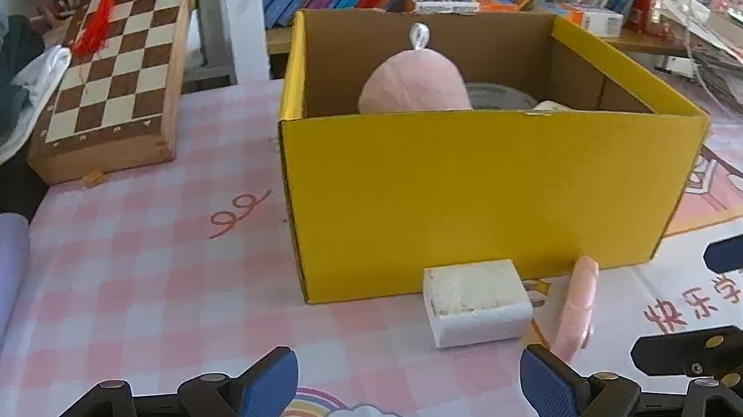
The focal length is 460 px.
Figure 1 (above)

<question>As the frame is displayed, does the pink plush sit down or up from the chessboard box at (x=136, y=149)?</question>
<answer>up</answer>
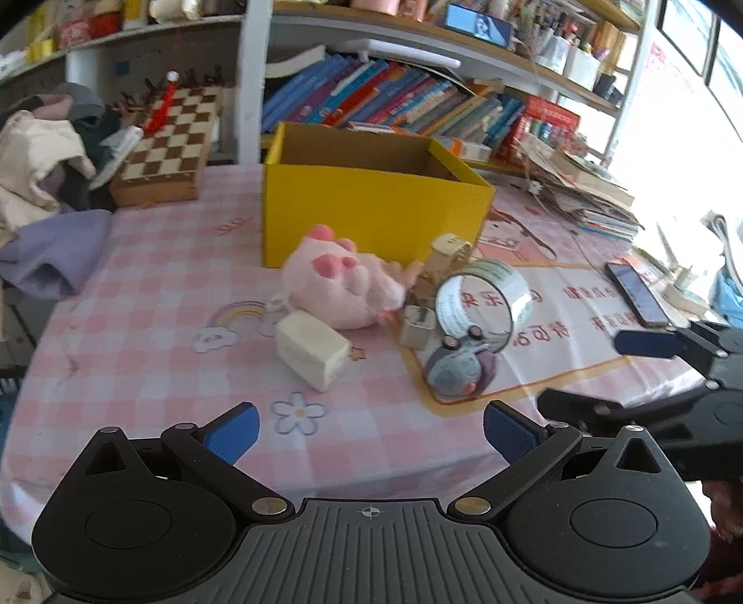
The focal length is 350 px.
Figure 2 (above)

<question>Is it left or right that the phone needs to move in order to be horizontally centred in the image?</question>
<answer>left</answer>
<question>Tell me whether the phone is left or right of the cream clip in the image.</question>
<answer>right</answer>
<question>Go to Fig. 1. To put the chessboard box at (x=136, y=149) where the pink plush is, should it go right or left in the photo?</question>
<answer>right</answer>
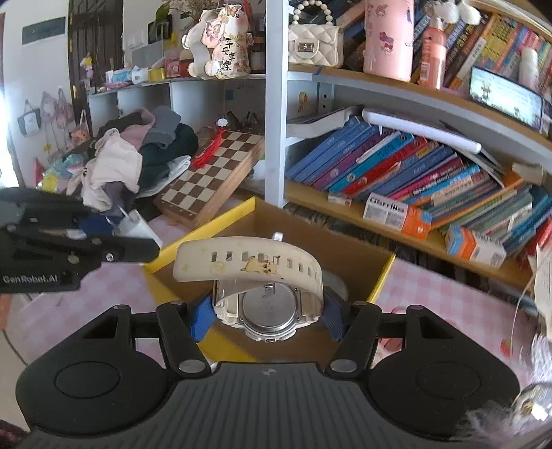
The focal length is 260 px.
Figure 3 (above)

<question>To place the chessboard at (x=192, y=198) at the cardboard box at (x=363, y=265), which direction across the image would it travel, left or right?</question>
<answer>right</answer>
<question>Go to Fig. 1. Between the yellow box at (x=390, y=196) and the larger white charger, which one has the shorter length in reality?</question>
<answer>the larger white charger</answer>
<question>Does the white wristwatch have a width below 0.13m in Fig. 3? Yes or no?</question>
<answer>yes</answer>
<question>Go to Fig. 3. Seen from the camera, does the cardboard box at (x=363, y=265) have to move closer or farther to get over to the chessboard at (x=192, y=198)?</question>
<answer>farther</answer>
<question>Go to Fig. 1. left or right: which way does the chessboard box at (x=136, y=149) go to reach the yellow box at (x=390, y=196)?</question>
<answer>right</answer>
